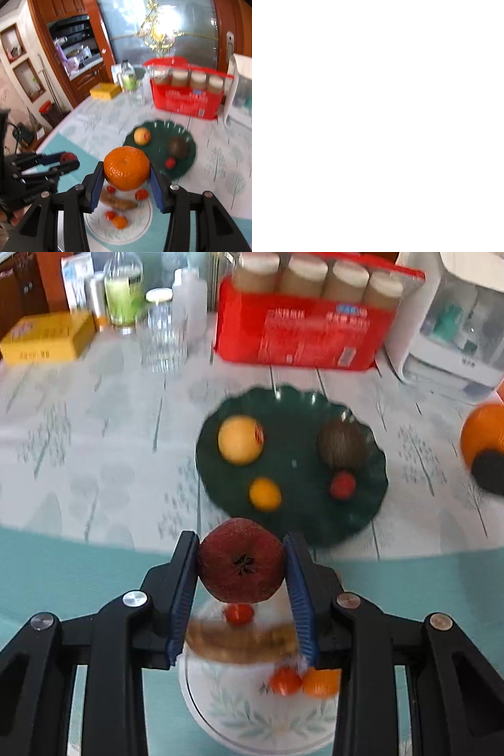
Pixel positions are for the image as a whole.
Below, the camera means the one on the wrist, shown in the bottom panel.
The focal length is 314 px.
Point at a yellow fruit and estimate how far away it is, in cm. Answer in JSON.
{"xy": [241, 438], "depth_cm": 35.3}
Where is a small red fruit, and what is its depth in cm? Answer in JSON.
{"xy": [343, 485], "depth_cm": 34.8}
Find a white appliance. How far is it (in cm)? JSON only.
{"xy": [462, 320], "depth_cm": 41.7}
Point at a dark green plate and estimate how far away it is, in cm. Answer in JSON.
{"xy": [289, 524], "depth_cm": 34.0}
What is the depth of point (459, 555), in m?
0.33
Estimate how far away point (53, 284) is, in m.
0.52
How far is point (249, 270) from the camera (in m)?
0.35
